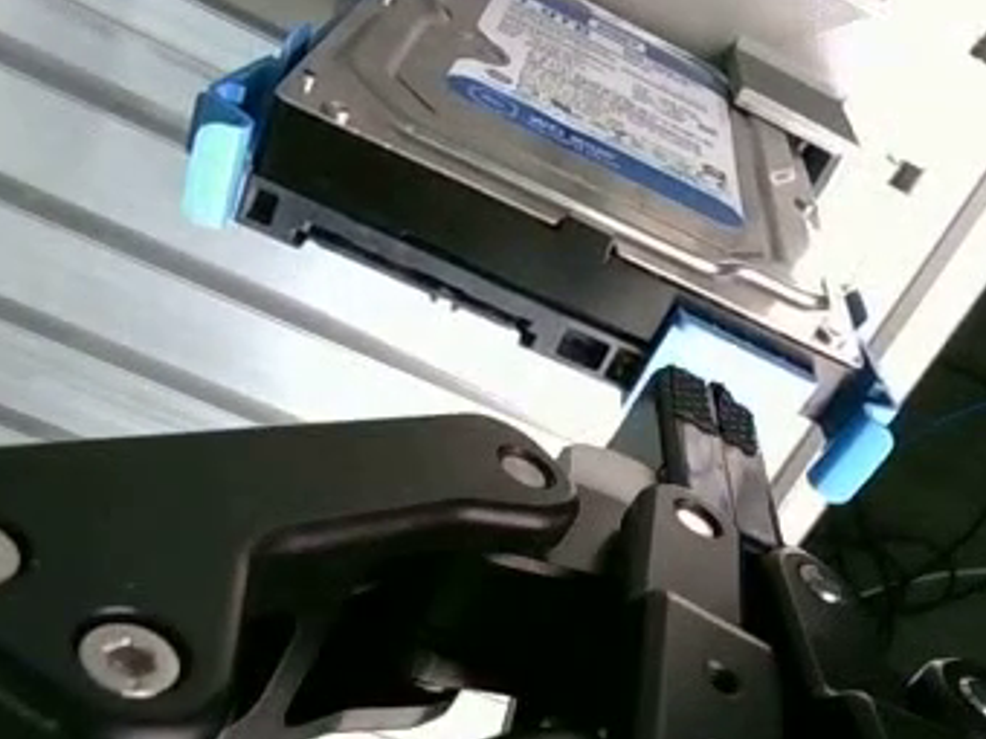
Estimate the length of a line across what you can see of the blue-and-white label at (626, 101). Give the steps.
Real size ≈ 5.6 cm
Edges: (485, 33), (735, 155)
Size in pixels = √((735 - 485)² + (155 - 33)²) = 278 px
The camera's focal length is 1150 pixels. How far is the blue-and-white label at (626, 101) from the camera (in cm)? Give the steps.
Depth = focal length · real size / size in pixels = 1150 · 5.6 / 278 = 23.2 cm
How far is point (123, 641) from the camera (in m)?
0.072
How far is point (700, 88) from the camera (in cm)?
27.0
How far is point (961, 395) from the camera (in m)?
1.277
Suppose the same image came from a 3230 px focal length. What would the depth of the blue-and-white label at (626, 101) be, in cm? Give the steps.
Depth = focal length · real size / size in pixels = 3230 · 5.6 / 278 = 65.1 cm
